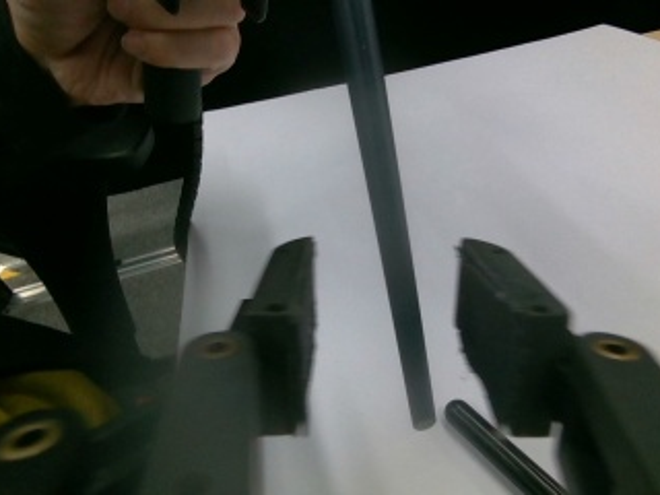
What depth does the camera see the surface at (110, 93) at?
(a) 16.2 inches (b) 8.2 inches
b
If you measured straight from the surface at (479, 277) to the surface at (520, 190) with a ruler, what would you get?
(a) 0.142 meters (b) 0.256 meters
b
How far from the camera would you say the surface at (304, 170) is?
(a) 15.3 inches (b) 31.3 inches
a
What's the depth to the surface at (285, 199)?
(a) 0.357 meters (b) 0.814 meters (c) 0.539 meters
a
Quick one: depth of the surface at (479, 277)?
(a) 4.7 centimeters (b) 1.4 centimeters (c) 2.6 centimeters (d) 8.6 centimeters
d
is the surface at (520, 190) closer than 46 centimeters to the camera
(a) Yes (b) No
a
